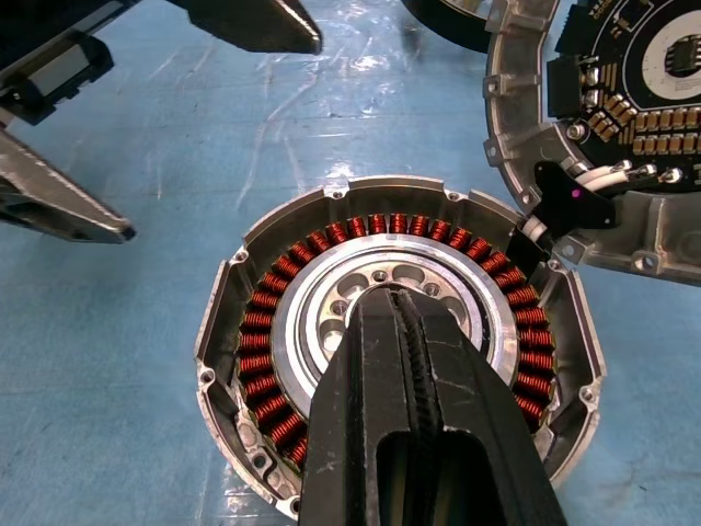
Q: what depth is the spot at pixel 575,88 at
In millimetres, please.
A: about 100 millimetres
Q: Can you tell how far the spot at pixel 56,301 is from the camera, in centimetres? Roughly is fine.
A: about 15 centimetres
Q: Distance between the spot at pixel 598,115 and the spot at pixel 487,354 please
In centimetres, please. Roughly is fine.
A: about 6 centimetres
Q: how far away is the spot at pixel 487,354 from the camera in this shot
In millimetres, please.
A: about 101 millimetres
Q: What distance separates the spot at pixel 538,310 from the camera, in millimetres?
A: about 108 millimetres
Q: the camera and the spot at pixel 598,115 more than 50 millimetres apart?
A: yes
